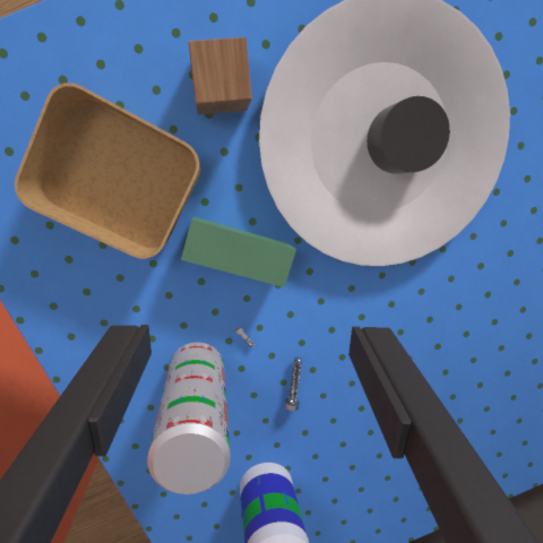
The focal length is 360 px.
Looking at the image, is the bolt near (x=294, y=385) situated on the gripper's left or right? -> Right
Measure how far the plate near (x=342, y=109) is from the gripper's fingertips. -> 275 mm
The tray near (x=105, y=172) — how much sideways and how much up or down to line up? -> Left by 124 mm; up by 26 mm
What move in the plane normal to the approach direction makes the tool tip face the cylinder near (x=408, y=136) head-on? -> Right by 131 mm; up by 55 mm
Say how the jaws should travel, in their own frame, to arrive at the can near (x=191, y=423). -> Left by 37 mm; down by 113 mm; forward by 82 mm
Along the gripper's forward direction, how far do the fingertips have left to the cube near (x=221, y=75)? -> 205 mm
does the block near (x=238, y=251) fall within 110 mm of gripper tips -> No
